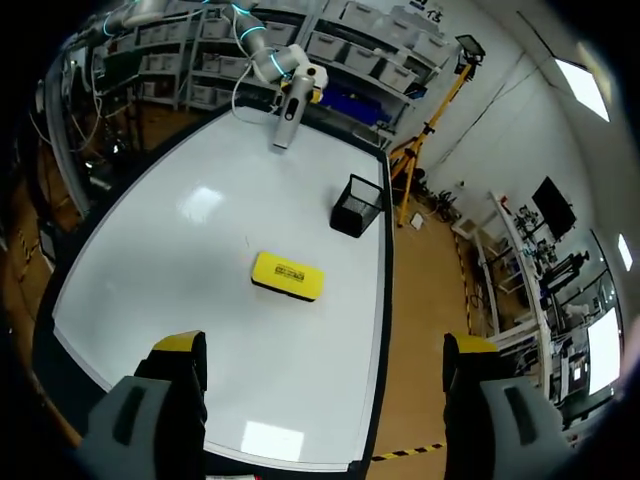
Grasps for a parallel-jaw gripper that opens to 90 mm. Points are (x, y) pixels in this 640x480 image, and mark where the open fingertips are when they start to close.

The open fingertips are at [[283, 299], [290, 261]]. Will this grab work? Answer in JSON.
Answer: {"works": true}

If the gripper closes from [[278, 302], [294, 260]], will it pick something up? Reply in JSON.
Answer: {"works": true}

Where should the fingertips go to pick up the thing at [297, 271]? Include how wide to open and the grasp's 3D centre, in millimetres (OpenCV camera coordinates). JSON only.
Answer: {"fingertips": [[278, 302], [295, 260]], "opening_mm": 83, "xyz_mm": [-60, 57, 332]}

